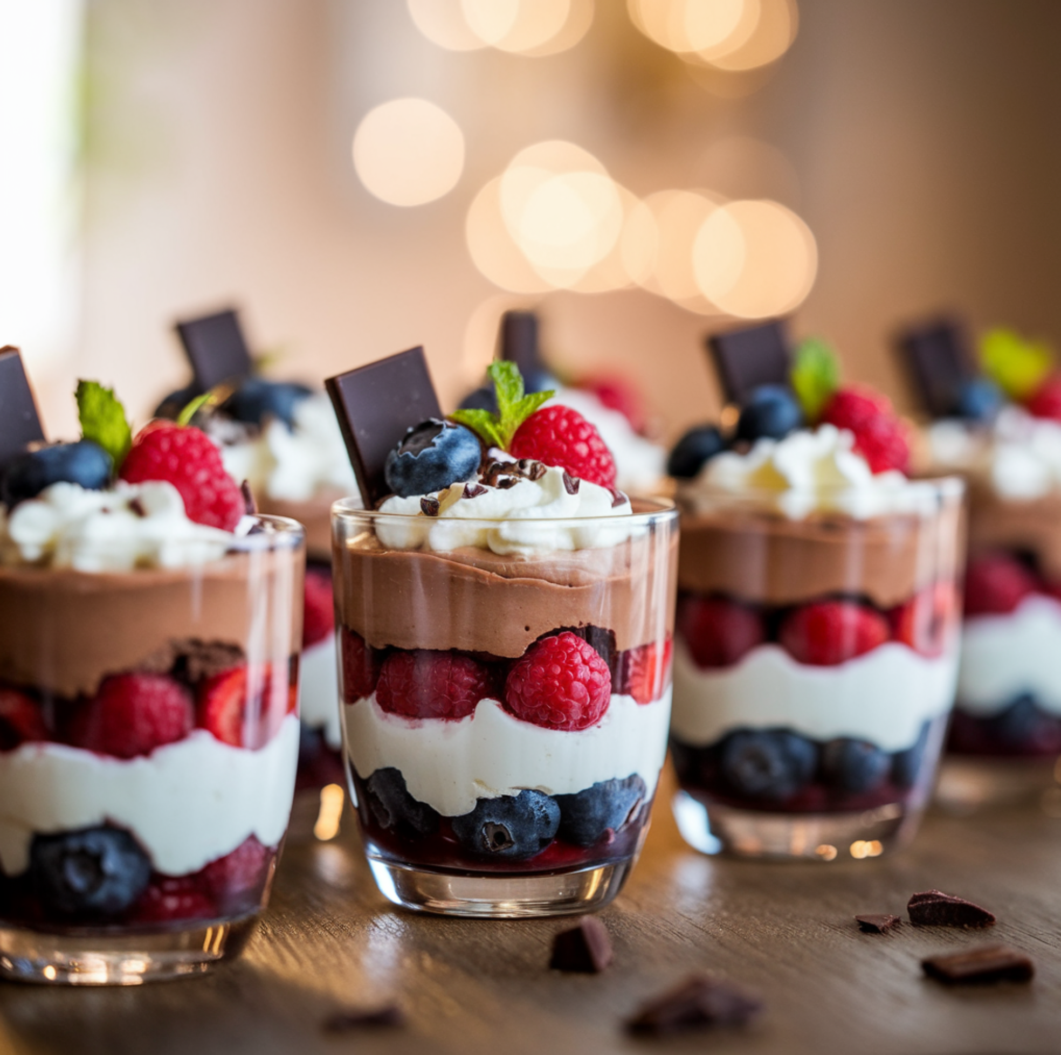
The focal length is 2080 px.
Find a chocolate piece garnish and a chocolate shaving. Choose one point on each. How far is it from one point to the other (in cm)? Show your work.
Chocolate piece garnish: at (380, 412), depth ≈ 45.5 cm
Chocolate shaving: at (696, 1007), depth ≈ 38.6 cm
Difference in the image plane ≈ 13.1 cm
Depth difference = 45.5 - 38.6 = 6.9 cm
Straight-line distance = √(difference in the image plane² + depth difference²) = √(13.1² + 6.9²) = 14.8 cm
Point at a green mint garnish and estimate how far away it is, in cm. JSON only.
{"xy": [506, 407], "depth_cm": 45.9}
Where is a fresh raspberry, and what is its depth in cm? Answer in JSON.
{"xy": [132, 715], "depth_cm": 38.8}
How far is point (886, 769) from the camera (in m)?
0.503
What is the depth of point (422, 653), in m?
0.423
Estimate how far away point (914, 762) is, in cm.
51.0
